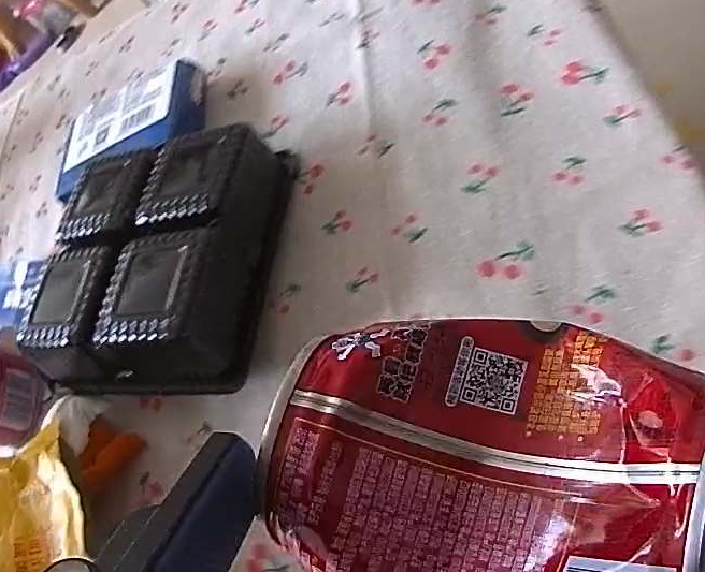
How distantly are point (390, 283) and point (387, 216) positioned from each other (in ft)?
0.10

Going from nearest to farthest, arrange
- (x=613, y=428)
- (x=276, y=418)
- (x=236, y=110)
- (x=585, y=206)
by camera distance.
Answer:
1. (x=613, y=428)
2. (x=276, y=418)
3. (x=585, y=206)
4. (x=236, y=110)

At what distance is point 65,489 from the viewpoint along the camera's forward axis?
8.93 inches

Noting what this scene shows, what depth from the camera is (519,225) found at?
223mm

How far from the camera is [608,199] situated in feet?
0.70

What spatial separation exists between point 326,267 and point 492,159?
0.247 ft

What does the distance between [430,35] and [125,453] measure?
0.732ft

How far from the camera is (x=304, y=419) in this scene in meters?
0.11

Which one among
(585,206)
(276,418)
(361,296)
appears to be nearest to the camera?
(276,418)

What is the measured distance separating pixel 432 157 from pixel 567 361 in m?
0.16

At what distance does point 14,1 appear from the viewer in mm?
1255

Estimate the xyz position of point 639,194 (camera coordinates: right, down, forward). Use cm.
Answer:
(9.7, -3.1, 20.9)

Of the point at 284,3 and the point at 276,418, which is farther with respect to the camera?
the point at 284,3

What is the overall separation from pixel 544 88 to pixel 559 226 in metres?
0.07

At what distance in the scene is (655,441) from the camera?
0.09 m

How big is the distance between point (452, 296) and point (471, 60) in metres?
0.11

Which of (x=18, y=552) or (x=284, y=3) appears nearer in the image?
(x=18, y=552)

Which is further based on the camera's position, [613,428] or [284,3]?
[284,3]

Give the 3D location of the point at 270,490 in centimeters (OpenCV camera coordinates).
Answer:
(-1.6, 3.6, 11.5)

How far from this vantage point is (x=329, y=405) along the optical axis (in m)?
0.11

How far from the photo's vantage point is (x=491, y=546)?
0.10 meters

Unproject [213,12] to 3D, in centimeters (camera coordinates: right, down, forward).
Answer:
(-9.2, -16.6, 38.0)

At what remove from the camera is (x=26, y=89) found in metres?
0.47
